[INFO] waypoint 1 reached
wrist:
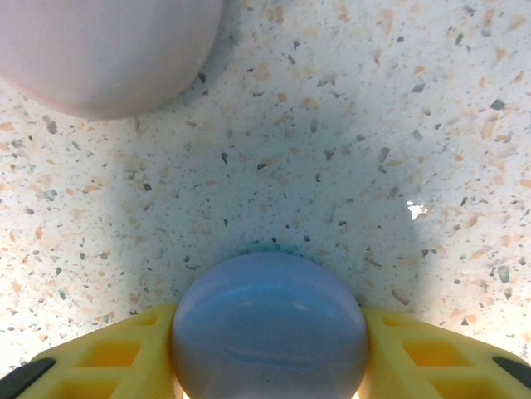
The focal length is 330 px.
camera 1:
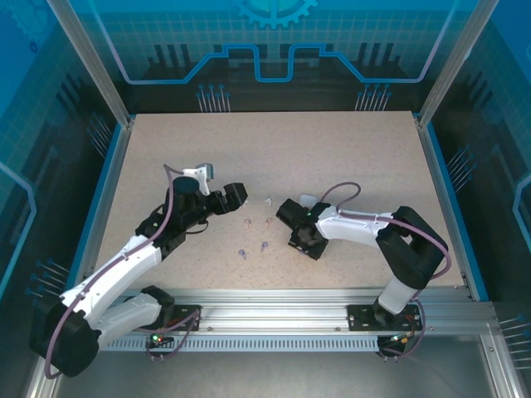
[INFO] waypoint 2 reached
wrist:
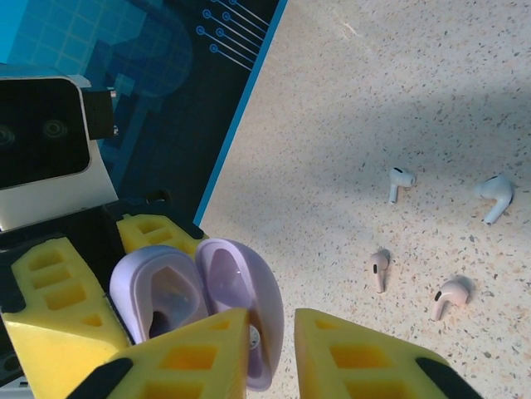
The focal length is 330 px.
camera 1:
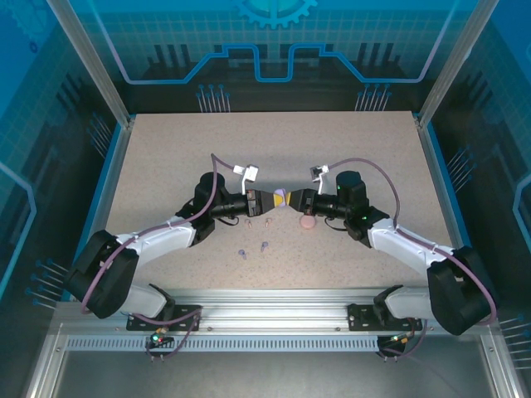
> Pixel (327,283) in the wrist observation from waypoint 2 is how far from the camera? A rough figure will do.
Approx. 0.33 m
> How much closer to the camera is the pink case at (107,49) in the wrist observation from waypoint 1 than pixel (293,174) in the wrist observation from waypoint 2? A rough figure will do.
0.39 m
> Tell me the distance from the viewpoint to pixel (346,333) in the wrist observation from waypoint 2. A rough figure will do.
Approx. 0.07 m
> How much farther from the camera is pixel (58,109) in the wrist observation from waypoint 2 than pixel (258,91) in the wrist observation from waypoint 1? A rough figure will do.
0.05 m
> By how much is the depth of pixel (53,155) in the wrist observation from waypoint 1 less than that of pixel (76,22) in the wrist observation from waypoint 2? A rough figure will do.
0.50 m
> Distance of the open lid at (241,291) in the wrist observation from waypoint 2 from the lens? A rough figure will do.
Approx. 0.09 m
